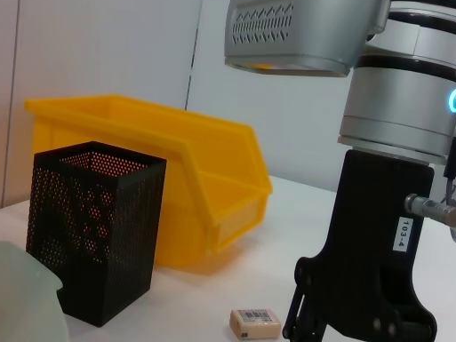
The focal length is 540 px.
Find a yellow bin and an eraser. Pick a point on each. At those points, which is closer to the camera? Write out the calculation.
Yellow bin: at (218, 188), depth ≈ 57.9 cm
Eraser: at (249, 323), depth ≈ 39.5 cm
Compare the depths: 39.5 < 57.9
Closer: eraser
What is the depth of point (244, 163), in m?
0.570
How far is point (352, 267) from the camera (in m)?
0.272
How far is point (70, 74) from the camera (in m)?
0.640
